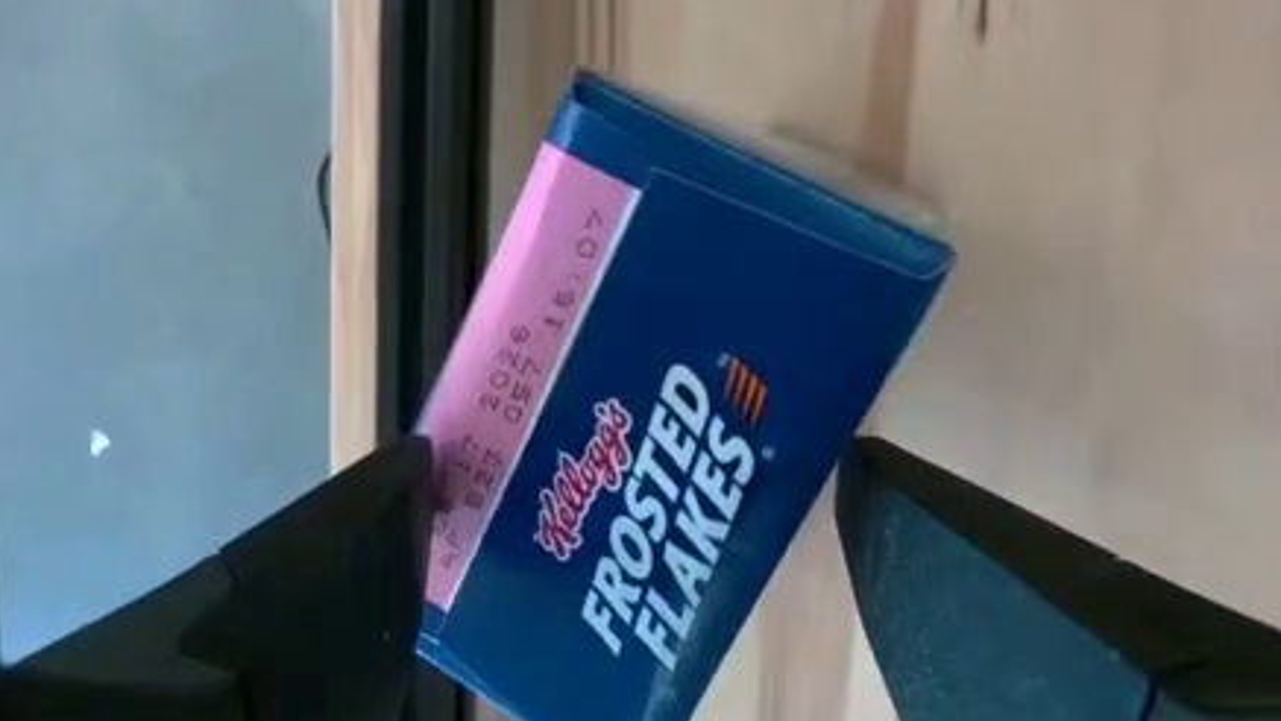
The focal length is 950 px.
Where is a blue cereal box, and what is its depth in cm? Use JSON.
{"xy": [704, 297], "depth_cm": 9.9}
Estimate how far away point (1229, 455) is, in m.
0.187
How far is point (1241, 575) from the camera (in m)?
0.189
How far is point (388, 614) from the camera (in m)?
0.085
